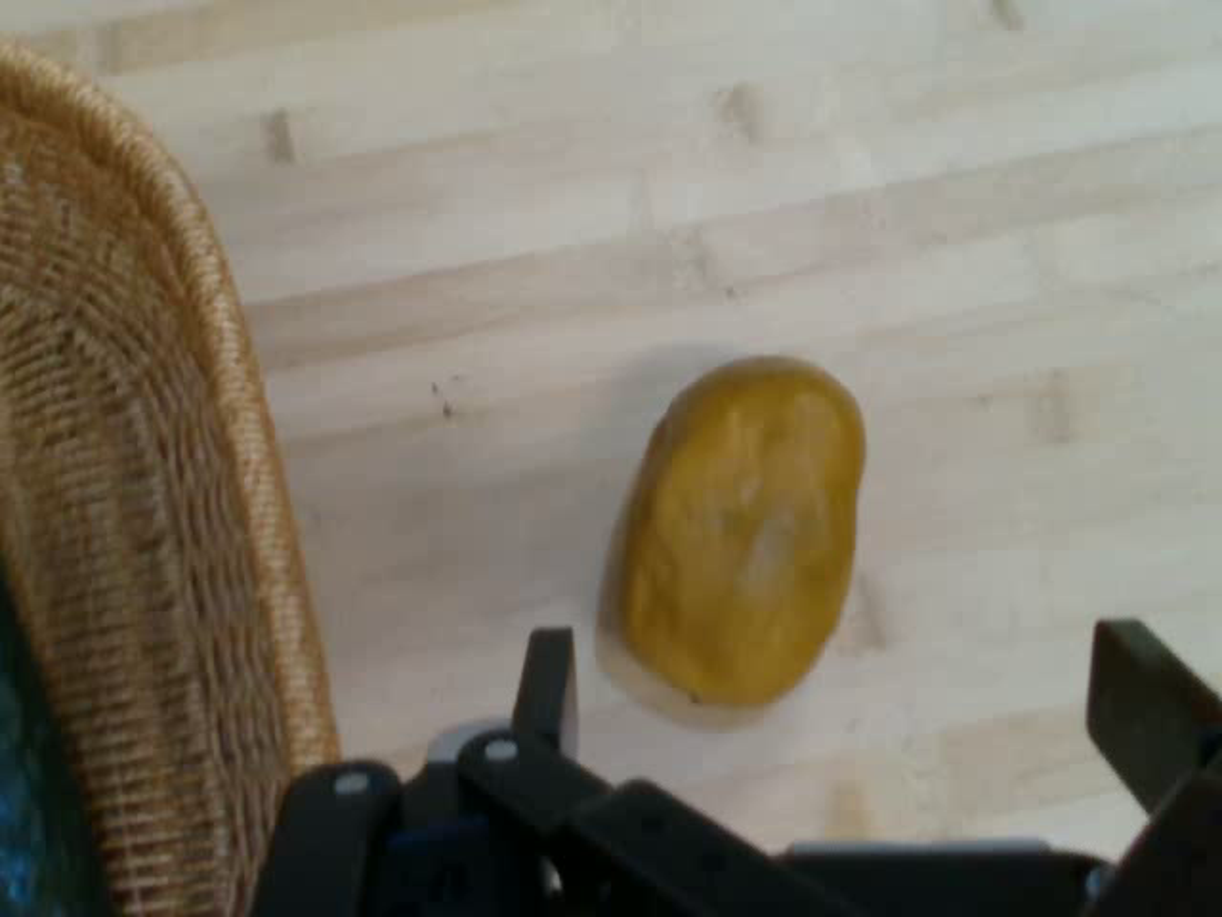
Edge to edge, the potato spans 5.8 cm.
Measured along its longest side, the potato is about 9.2 cm.
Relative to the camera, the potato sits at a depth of 28.5 cm.
